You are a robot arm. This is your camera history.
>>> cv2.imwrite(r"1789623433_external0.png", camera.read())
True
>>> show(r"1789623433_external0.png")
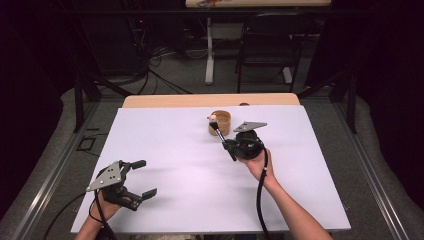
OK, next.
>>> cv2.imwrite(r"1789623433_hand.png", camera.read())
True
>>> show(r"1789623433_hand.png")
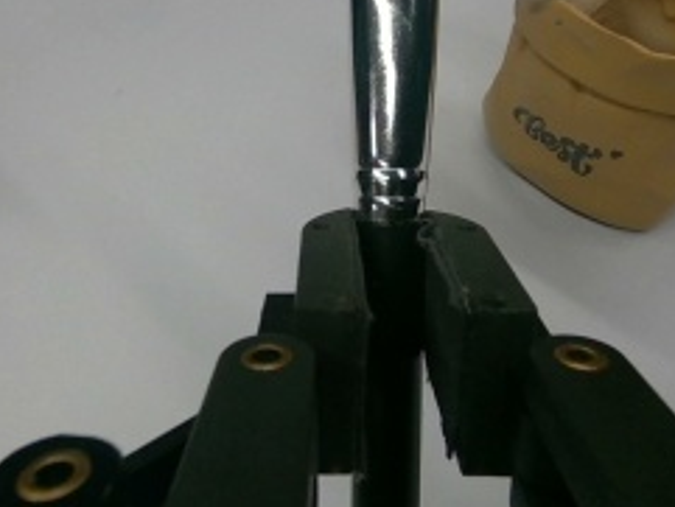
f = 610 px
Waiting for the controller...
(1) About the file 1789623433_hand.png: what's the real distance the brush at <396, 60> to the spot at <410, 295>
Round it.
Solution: 3 cm
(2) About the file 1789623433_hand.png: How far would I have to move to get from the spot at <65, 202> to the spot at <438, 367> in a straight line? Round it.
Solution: 21 cm
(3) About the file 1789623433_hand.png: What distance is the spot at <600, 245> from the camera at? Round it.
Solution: 21 cm
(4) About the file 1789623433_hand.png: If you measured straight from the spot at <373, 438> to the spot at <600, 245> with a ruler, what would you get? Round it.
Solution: 15 cm
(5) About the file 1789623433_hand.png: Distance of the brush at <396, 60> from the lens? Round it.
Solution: 8 cm
